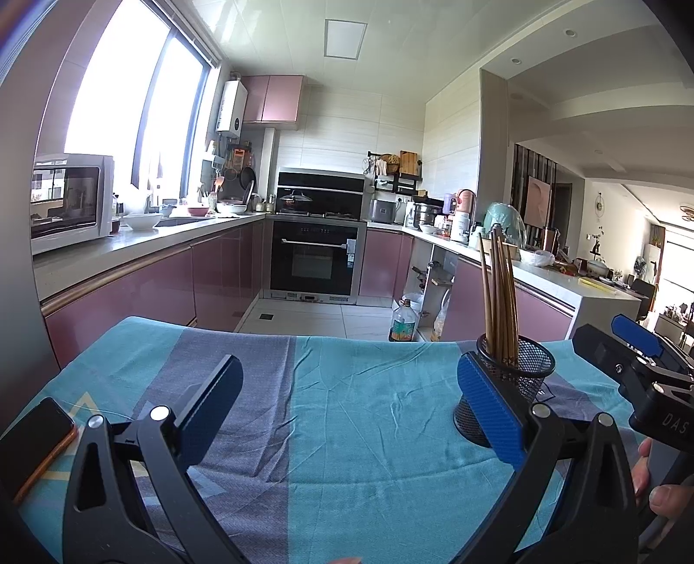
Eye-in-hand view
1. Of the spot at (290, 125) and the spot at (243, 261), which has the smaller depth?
spot at (243, 261)
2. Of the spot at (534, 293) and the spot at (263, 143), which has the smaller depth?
spot at (534, 293)
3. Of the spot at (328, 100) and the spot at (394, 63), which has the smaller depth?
spot at (394, 63)
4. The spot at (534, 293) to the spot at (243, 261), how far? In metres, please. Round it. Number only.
1.7
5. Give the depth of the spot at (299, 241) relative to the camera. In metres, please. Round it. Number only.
2.4
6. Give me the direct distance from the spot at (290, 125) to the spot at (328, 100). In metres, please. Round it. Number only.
0.5
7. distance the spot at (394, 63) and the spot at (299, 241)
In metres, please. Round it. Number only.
1.9
